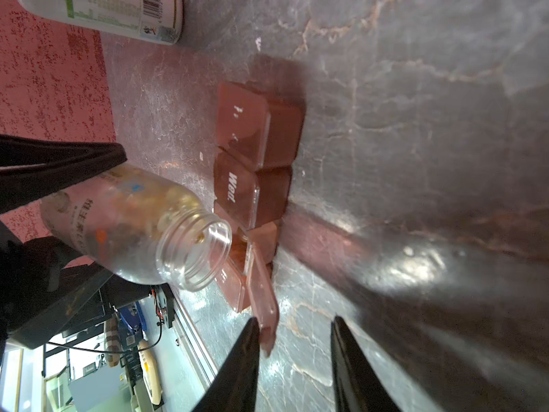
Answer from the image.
> What's the planar correction from the current tool axis to the white bottle at pixel (148, 20)?
9.8 centimeters to the left, then 12.0 centimeters up.
> Distance of the white bottle at pixel (148, 20) from the lens?
Roughly 16.2 centimeters.
